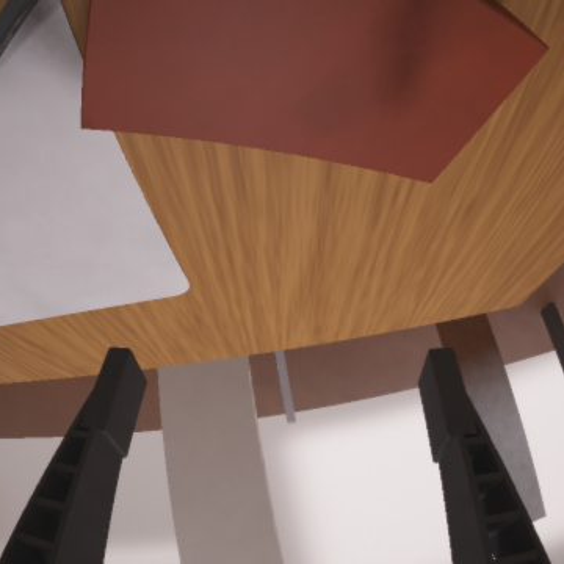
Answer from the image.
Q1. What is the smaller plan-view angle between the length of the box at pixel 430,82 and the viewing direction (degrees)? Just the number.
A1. 65

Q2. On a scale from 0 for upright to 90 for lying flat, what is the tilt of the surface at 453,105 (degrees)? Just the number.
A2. 90

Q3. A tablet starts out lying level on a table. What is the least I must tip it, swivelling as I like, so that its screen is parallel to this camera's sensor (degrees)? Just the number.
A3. 62

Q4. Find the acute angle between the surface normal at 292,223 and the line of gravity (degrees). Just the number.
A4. 0

